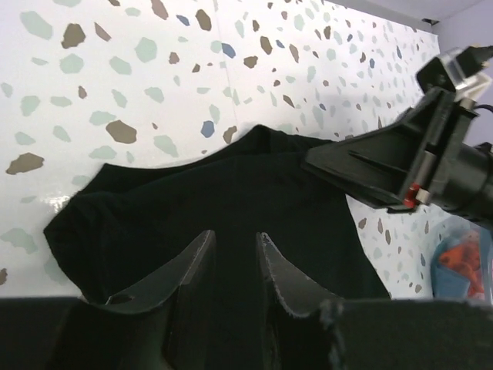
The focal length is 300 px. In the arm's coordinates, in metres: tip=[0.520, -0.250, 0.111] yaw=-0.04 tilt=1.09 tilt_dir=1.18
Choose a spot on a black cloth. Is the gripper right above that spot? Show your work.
Black cloth: at (134, 217)
Where the gripper would land: (171, 234)
Offset right in the image ≈ -0.027 m
Offset up in the image ≈ 0.012 m
Image right, in the arm's axes = (cos(yaw), sin(yaw)) = (cos(-0.04), sin(-0.04)) = (0.999, -0.040)
Image up, in the arm's axes = (-sin(yaw), cos(yaw)) = (0.040, 0.999)
Move = offset right × image right + offset up × image up = -0.027 × (0.999, -0.040) + 0.012 × (0.040, 0.999) = (-0.026, 0.013) m
New position = tip + move = (0.520, -0.250) + (-0.026, 0.013) = (0.494, -0.237) m
Distance to move = √((-0.026)² + 0.013²) = 0.029 m
Lined up (within 0.02 m)? 0.029 ≥ 0.02, so no
